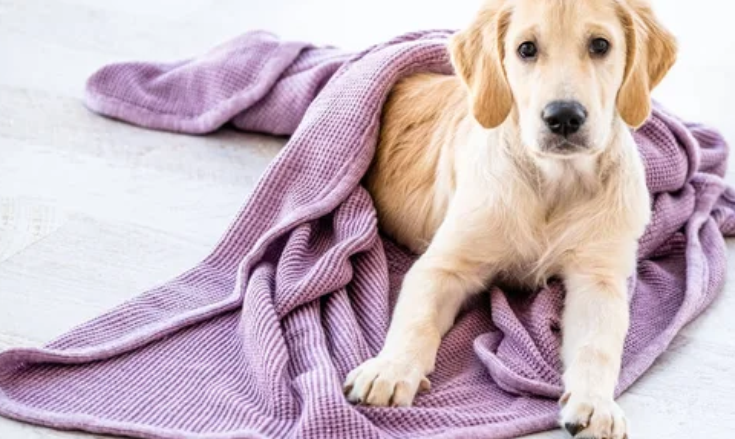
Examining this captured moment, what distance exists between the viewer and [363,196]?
3.02 metres

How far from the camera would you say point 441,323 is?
265cm

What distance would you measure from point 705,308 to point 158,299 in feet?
3.90

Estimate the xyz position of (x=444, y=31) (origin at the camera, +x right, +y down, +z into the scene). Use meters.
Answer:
(0.20, -0.50, 3.44)

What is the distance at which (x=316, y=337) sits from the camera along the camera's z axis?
2526mm

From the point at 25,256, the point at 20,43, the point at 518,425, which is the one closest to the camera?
the point at 518,425

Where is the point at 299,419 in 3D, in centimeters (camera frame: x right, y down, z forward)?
(-12, 35, 229)

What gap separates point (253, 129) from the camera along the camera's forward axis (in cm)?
370

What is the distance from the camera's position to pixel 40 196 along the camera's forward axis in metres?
3.24

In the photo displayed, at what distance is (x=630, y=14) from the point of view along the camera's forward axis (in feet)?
8.28

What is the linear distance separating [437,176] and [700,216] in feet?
2.21

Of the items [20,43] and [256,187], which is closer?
[256,187]

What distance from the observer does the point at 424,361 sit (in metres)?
2.46

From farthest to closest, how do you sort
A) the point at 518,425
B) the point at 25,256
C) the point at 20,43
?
the point at 20,43, the point at 25,256, the point at 518,425

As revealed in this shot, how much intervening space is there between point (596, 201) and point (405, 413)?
26.3 inches

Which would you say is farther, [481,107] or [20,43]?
[20,43]

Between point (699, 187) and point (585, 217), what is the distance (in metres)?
0.72

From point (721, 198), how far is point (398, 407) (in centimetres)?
139

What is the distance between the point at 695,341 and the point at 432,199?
67 cm

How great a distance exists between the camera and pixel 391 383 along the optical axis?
2.35 meters

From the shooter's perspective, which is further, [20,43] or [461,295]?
[20,43]

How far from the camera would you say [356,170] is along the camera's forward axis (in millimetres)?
3031

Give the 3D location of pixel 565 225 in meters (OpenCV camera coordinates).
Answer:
(0.41, 0.01, 2.69)
